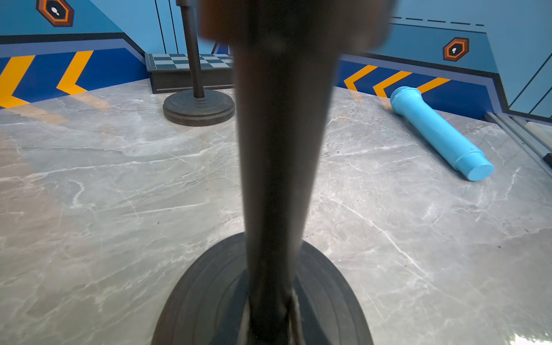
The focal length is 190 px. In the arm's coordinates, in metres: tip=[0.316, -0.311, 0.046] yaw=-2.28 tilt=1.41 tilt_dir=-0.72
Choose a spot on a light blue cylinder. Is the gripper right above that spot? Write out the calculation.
Light blue cylinder: at (463, 155)
Going straight down, the gripper lands at: (264, 311)
Error right in the image: about 0.242 m
Error up in the image: about 0.157 m
Image right, in the arm's axes = (cos(yaw), sin(yaw)) = (cos(-2.28), sin(-2.28)) = (-0.651, -0.759)
Image up, in the arm's axes = (-sin(yaw), cos(yaw)) = (0.759, -0.651)
Move = error right * image right + error up * image up = 0.242 * (-0.651, -0.759) + 0.157 * (0.759, -0.651) = (-0.038, -0.286) m
Target = tip + move = (0.316, -0.311) + (-0.038, -0.286) = (0.278, -0.597) m
Distance to move = sqrt((-0.038)^2 + (-0.286)^2) = 0.289 m
Lined up (within 0.02 m)? 0.289 >= 0.02, so no
